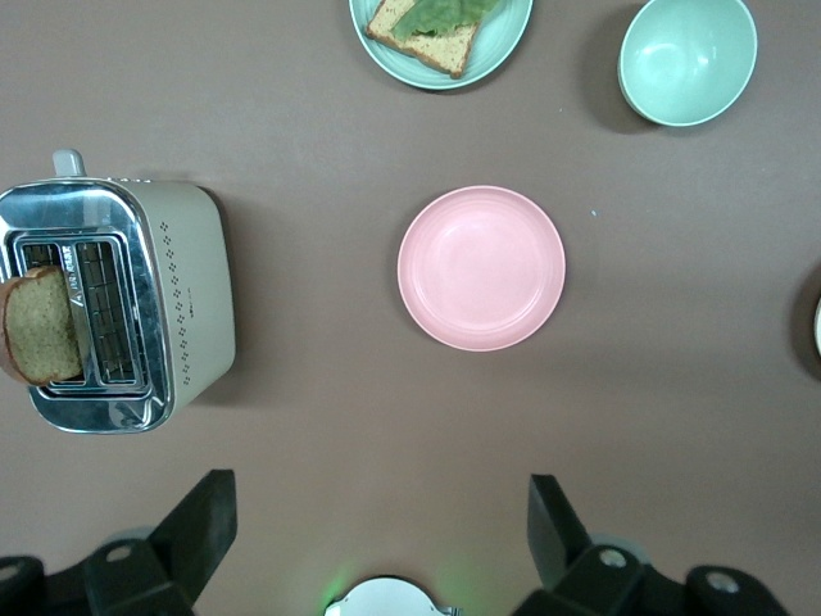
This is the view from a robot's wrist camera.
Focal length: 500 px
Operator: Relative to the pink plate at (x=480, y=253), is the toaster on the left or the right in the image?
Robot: left
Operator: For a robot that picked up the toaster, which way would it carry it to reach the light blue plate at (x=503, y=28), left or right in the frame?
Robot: right
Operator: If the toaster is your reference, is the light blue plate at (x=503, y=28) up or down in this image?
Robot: up
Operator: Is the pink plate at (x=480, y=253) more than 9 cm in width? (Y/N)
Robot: Y.
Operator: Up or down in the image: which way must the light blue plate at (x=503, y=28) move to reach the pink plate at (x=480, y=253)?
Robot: down
